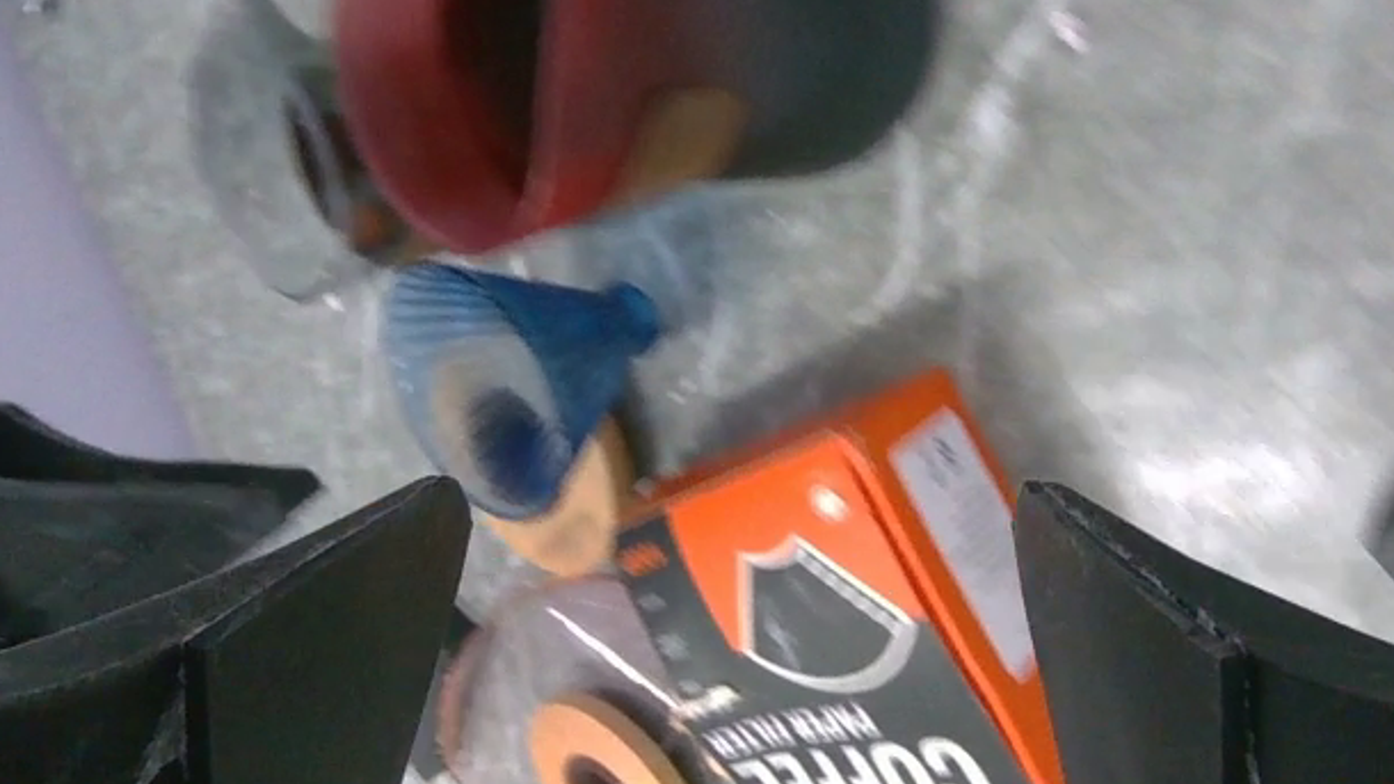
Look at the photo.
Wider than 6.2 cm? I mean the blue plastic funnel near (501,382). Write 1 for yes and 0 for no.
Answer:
1
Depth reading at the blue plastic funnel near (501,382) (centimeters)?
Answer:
About 33.7 cm.
